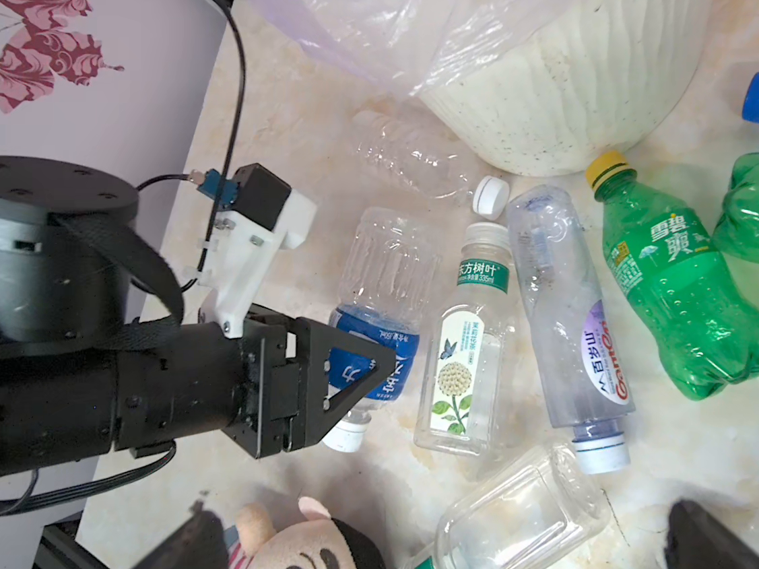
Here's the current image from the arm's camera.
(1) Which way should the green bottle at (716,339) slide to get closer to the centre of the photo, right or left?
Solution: Left.
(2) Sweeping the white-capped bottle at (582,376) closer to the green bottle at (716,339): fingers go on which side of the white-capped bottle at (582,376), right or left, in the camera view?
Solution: Left.
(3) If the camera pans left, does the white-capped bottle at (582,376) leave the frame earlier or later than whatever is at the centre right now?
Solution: Earlier.
